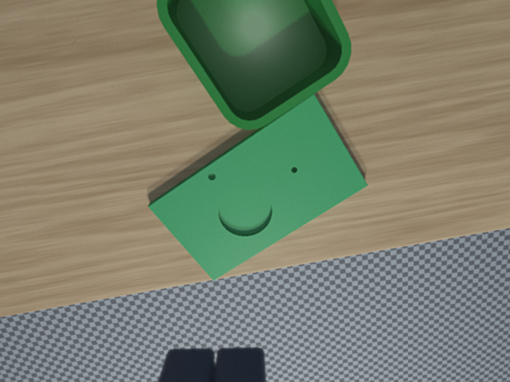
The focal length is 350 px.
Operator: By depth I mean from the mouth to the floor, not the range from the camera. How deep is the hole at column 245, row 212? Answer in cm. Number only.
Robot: 0.4
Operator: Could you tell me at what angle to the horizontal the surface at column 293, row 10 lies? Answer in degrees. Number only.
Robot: 0
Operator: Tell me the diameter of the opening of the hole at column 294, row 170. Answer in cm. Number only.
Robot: 0.5
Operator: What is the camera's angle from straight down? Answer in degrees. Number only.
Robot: 22
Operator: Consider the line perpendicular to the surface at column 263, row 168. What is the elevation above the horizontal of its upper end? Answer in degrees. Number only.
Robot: 90
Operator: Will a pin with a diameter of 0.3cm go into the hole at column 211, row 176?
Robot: Yes
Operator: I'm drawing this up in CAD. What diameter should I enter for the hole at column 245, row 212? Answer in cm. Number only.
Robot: 4.6
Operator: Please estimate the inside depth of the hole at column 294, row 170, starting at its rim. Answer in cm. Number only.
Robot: 0.5
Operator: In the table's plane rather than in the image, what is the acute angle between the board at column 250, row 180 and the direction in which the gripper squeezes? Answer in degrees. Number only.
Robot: 34
